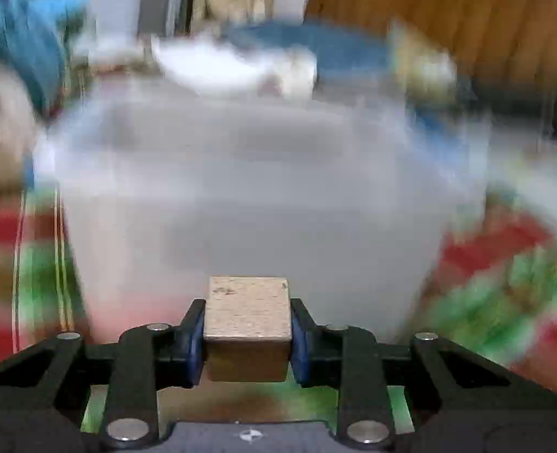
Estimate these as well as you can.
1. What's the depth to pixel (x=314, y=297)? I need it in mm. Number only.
262
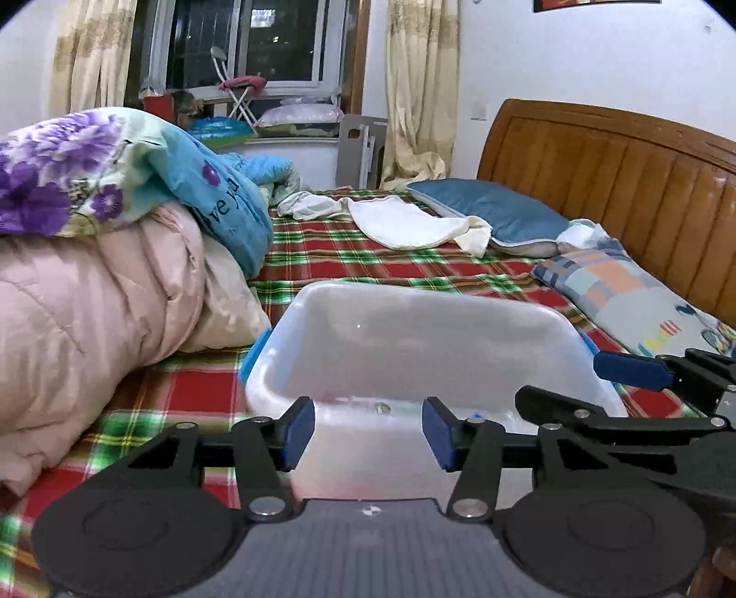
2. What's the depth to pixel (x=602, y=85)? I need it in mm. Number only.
771
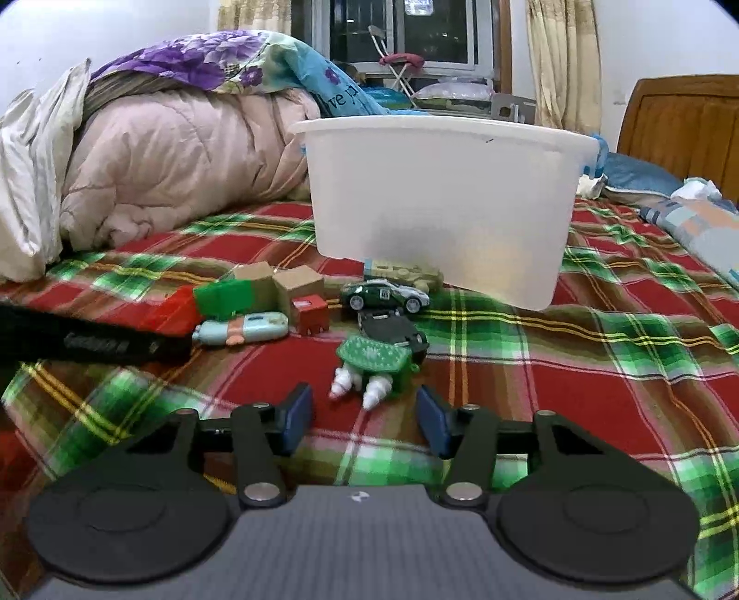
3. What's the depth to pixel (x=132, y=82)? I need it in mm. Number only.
356
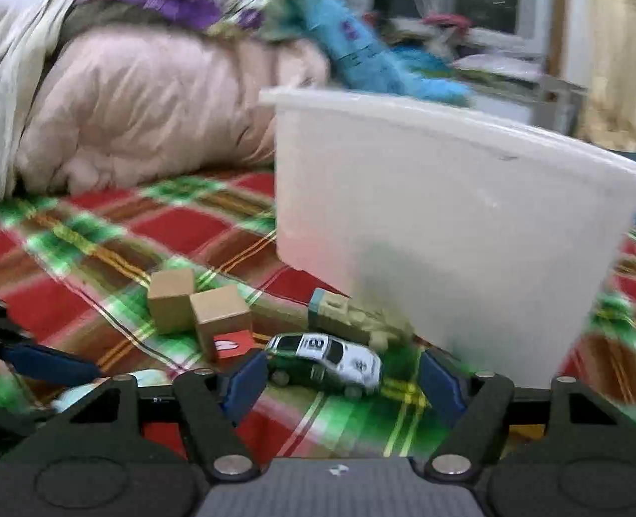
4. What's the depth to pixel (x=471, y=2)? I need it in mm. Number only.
2014
